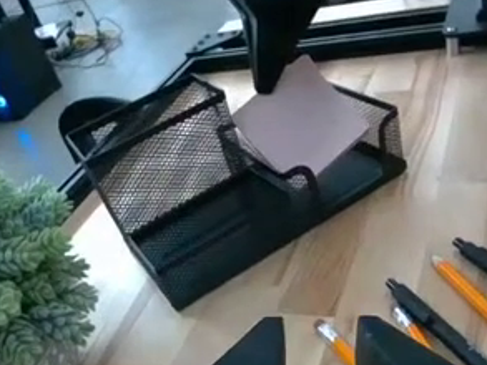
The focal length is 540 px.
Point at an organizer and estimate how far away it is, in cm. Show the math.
Location: (205, 208)
Edges: (202, 80), (298, 236)
Apparent size = √((298 - 202)² + (236 - 80)²) = 183 px
Real size ≈ 13.0 cm
Distance = focal length · real size / apparent size = 540 · 13.0 / 183 = 38.4 cm
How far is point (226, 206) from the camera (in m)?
0.383
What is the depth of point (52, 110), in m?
3.378
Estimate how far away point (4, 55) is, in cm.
336.2
